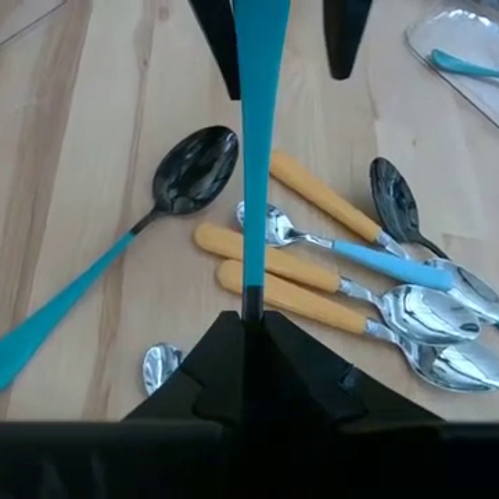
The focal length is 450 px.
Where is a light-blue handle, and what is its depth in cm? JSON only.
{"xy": [406, 270], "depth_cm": 29.8}
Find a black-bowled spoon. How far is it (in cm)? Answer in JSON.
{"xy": [197, 165], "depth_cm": 27.5}
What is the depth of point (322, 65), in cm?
37.7
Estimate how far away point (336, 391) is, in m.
0.065
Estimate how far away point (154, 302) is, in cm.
25.4
